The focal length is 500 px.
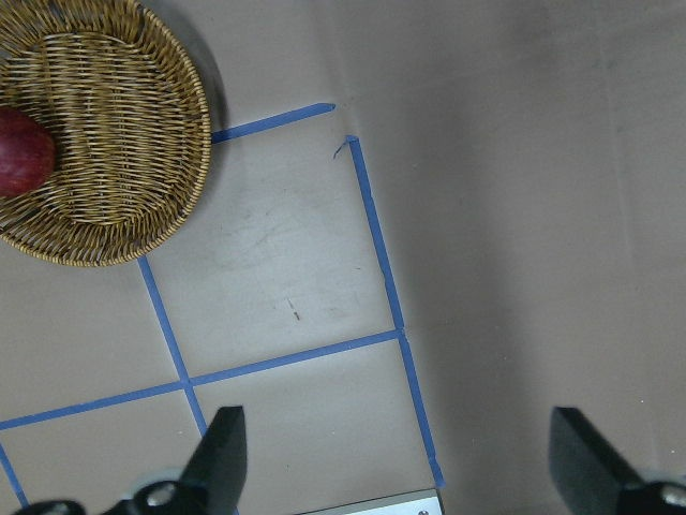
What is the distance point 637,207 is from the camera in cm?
47.8

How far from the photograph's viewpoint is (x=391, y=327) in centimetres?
50.8

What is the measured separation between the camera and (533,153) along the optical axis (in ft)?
1.532

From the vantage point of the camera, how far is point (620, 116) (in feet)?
1.506

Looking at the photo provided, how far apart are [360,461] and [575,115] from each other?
0.416 m

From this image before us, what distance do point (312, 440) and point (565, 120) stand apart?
1.354 feet

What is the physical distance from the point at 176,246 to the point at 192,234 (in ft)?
0.068

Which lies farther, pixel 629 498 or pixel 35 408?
pixel 35 408

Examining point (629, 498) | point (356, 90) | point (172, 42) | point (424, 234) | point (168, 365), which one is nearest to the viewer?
point (629, 498)

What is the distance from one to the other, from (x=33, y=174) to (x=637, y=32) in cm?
54.7

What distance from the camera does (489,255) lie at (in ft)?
1.607

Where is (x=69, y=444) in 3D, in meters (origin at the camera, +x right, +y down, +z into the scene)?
(-0.307, 0.207, 0.544)

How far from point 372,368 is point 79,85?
39.1cm

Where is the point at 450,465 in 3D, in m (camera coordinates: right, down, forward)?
(0.113, 0.229, 0.543)

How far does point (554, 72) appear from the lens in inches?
17.74

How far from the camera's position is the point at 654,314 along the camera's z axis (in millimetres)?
503

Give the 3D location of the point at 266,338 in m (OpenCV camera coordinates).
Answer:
(-0.084, 0.085, 0.513)

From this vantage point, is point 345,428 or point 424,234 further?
point 345,428

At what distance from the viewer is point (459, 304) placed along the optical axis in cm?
50.2

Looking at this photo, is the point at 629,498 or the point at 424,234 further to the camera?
the point at 424,234

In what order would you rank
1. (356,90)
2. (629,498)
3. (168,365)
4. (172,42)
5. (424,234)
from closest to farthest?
1. (629,498)
2. (172,42)
3. (356,90)
4. (424,234)
5. (168,365)

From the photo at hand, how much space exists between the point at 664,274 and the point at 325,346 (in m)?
0.347

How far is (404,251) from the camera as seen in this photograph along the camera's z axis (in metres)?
0.490
